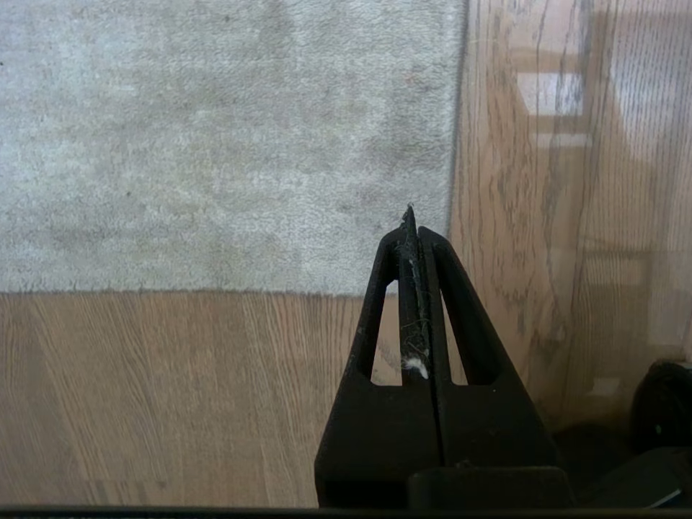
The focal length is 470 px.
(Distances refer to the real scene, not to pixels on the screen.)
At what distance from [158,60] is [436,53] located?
26.1 centimetres

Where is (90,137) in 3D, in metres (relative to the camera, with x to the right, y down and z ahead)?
(-0.256, -0.123, 0.485)

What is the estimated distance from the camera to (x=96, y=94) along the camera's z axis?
0.471 meters

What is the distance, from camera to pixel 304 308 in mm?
538

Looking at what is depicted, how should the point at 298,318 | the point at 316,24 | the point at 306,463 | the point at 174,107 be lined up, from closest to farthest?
the point at 316,24 < the point at 174,107 < the point at 298,318 < the point at 306,463

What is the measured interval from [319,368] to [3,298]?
0.378 meters

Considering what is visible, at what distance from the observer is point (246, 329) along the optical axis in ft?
1.813

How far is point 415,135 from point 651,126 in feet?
0.772

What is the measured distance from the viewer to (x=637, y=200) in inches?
18.35

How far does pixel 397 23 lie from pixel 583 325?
1.241 feet

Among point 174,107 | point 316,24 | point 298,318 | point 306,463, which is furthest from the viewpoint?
point 306,463

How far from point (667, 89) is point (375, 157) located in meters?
0.289

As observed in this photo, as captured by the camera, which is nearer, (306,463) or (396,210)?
(396,210)

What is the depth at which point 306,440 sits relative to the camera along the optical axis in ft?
1.959

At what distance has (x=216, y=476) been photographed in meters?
0.628

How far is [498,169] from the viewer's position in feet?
1.541

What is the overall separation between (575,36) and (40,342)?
68.1cm

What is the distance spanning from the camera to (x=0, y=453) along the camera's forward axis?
2.119 ft

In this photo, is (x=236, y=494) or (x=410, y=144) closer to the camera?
(x=410, y=144)

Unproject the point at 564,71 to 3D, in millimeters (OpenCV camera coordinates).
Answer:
(209, -180, 435)

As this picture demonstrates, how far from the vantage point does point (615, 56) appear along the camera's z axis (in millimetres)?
426

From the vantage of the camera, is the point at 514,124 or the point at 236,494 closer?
the point at 514,124

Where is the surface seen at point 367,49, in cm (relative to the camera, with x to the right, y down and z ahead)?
(2.0, -19.3, 43.1)
